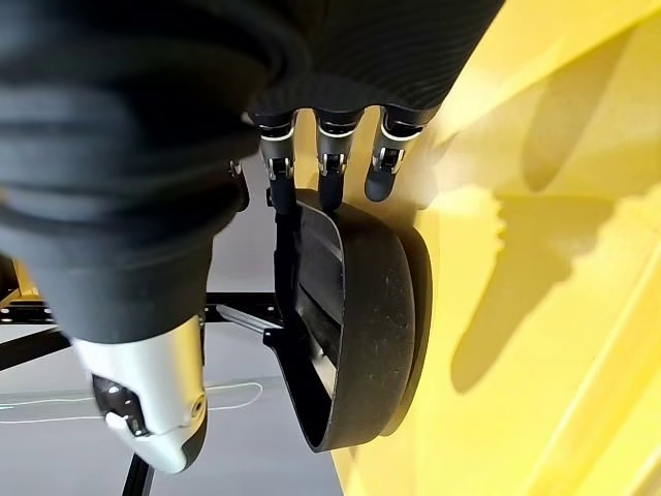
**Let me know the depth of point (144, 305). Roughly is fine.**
About 6 centimeters.

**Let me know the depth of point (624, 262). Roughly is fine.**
About 9 centimeters.

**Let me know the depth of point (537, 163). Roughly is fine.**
About 12 centimeters.

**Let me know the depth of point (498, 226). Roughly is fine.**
About 14 centimeters.

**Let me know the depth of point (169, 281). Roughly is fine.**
About 6 centimeters.

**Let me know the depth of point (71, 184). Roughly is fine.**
About 5 centimeters.

